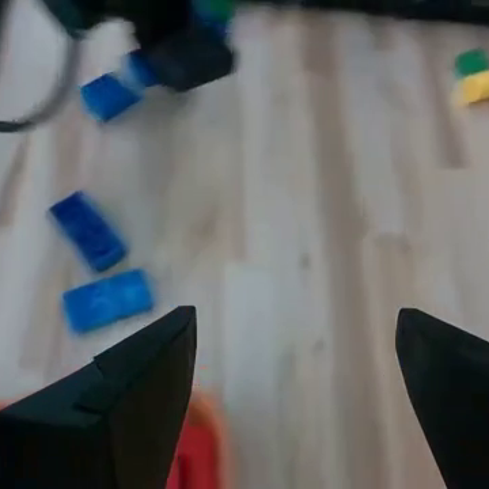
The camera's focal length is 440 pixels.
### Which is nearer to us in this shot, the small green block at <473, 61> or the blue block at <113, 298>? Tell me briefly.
the blue block

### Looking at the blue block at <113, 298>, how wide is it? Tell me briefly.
Looks like 3.3 cm.

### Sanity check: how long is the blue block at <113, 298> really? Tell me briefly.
About 6.3 cm, I think.

